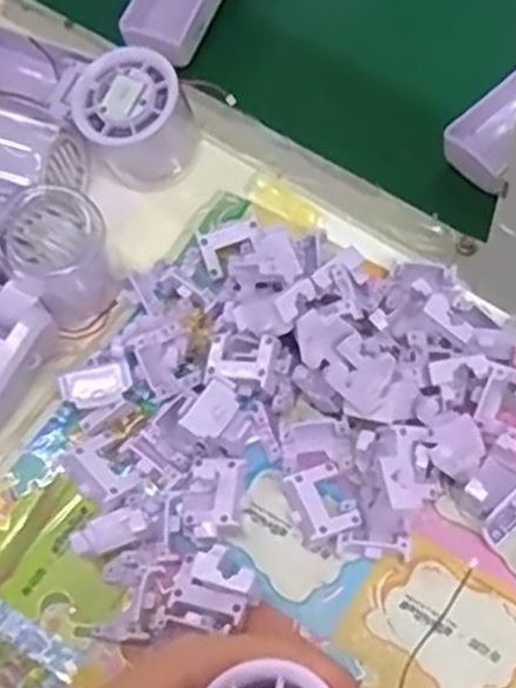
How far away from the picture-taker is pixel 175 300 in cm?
46.3

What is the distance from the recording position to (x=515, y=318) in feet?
1.426

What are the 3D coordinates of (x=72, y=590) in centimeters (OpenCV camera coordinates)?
(-8.9, 12.0, 40.4)

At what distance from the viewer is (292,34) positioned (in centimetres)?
77.0

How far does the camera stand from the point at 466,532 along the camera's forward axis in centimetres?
39.8

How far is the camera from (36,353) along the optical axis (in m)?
0.440

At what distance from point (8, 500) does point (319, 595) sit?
0.535 ft

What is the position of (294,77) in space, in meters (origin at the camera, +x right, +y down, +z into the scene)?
(0.035, -0.240, 0.798)

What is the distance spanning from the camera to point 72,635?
0.396 metres

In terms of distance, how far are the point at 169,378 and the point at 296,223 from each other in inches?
4.64

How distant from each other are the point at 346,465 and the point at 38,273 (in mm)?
186

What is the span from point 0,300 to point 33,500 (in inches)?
4.09

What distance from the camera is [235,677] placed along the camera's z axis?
31.0 cm

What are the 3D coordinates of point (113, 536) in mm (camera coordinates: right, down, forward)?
(-69, 93, 405)

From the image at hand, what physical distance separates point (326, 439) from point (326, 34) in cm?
48.4

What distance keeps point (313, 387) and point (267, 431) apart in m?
0.033

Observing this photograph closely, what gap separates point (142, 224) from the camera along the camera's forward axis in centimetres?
50.0

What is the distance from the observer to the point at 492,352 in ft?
1.369
